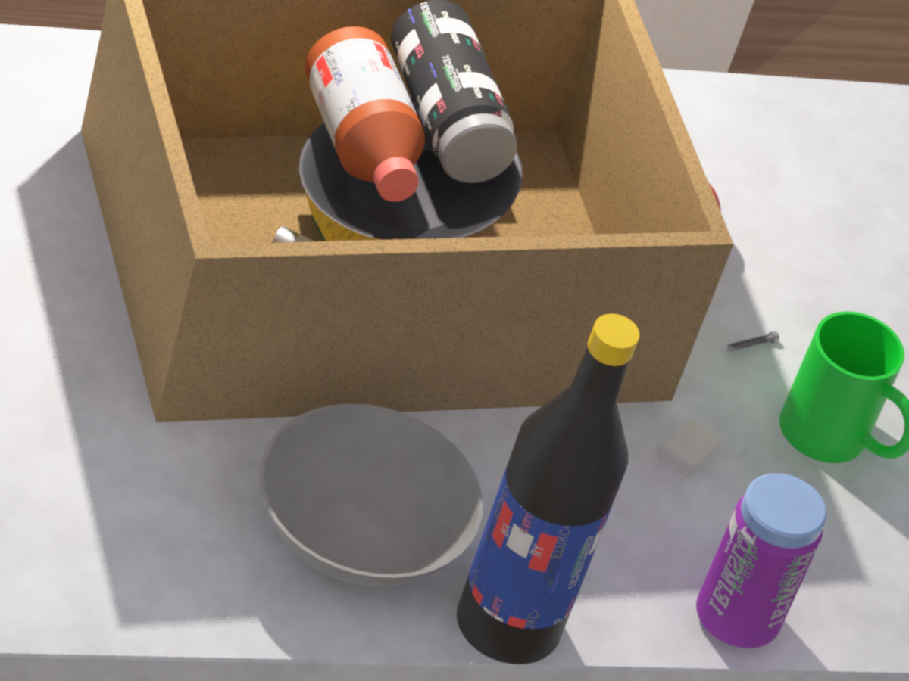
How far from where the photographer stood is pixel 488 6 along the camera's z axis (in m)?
2.773

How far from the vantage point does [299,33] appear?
2744 millimetres

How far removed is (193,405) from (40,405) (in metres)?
0.109

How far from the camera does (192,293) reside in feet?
8.198

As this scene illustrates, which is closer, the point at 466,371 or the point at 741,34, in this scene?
the point at 466,371

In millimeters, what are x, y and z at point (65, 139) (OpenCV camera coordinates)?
(-298, -154, 2771)

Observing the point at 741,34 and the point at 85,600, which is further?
the point at 741,34

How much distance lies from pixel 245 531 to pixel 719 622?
34.0 centimetres

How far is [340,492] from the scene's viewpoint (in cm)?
257.9

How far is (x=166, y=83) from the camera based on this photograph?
108.22 inches

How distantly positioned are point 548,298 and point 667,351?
126mm

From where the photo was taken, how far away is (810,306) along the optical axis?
9.281 feet

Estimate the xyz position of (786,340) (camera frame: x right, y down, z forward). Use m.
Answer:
(0.257, 0.000, 2.796)

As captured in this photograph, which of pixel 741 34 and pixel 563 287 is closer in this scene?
pixel 563 287

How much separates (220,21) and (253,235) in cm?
16.4

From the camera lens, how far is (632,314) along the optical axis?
2.635 m

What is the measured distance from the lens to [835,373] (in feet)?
8.705
